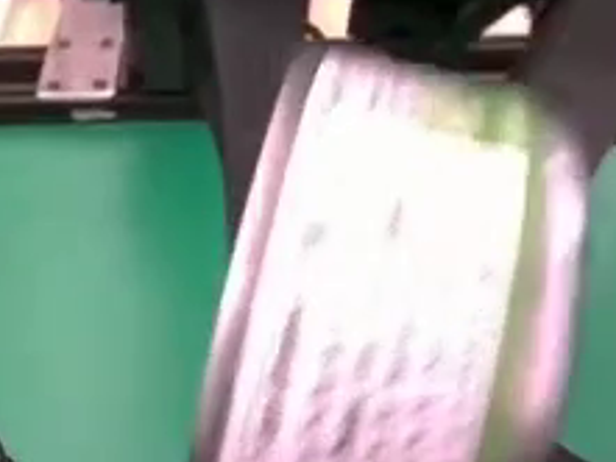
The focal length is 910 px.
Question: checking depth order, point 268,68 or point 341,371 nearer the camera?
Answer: point 341,371

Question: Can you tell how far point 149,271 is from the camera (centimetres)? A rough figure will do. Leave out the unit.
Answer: 49

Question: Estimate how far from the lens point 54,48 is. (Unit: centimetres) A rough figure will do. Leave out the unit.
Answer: 62

